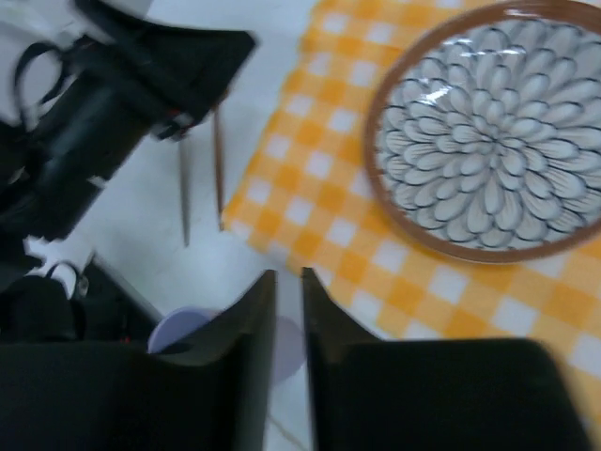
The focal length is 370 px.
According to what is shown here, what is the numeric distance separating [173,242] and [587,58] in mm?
440

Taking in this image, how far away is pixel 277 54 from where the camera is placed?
1.414 feet

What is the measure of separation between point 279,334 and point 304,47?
30.4 cm

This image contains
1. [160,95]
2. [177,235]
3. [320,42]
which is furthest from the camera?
[177,235]

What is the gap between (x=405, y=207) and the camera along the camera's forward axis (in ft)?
1.014

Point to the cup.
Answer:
[178, 331]

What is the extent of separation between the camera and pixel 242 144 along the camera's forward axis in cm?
43.4

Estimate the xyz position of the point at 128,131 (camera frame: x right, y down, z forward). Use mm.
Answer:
(-119, -67, 253)

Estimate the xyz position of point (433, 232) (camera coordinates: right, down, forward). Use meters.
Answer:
(0.105, 0.003, 0.297)

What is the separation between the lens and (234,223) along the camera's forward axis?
0.409m

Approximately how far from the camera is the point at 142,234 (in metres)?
0.491

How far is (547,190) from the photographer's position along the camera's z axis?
0.905ft

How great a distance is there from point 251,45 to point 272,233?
0.589 feet

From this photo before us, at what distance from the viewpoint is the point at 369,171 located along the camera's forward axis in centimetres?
31.7

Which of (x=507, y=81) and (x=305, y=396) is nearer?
(x=507, y=81)

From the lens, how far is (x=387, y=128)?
1.078 feet

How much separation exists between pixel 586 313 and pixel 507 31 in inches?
8.74

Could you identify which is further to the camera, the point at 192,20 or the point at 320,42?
the point at 192,20
